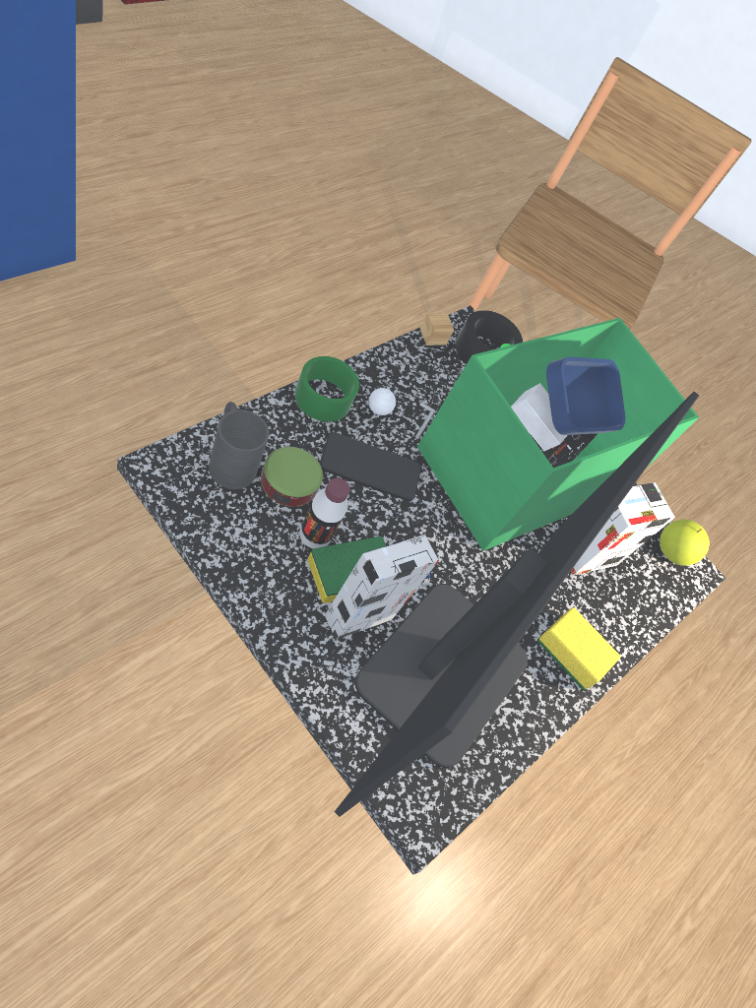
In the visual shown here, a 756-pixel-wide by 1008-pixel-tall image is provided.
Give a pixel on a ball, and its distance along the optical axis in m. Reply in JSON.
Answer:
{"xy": [382, 402], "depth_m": 1.251}

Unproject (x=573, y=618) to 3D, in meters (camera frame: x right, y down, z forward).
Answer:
(0.278, 0.163, 1.144)

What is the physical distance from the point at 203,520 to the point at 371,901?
100.5 centimetres

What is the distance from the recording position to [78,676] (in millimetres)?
1710

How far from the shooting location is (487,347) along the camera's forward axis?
1374 millimetres

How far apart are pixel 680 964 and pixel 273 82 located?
3111mm

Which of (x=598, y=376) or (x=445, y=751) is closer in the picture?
(x=445, y=751)

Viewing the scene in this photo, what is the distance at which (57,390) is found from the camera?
6.761 ft

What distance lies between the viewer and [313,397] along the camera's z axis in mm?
1205

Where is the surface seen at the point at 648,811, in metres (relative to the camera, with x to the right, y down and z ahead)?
(0.658, 0.749, 1.955)

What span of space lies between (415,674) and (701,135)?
1810 mm

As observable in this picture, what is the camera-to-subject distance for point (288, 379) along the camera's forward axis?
7.599 ft

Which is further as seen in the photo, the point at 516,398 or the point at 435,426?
the point at 516,398

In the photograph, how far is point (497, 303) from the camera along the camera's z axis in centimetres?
278.1

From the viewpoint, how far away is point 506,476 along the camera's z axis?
1.112 m

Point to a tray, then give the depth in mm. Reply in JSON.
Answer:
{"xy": [585, 396], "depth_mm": 1198}

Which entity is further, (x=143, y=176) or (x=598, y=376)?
(x=143, y=176)

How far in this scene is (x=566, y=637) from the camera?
3.686 feet

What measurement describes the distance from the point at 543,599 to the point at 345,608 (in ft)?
1.196
